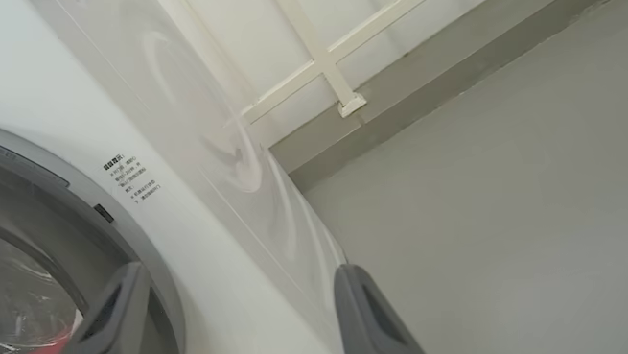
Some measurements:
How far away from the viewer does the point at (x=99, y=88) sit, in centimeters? Around 37.1 centimeters.
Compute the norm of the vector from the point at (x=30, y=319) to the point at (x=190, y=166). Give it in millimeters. 334 millimeters
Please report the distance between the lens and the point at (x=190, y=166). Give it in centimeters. It's roughly 44.8 centimeters from the lens.
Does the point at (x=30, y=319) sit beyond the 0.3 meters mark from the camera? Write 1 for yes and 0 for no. 1
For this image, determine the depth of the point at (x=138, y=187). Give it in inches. I'd estimate 16.0 inches.
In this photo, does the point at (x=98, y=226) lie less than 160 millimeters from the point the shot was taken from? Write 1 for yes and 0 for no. 0
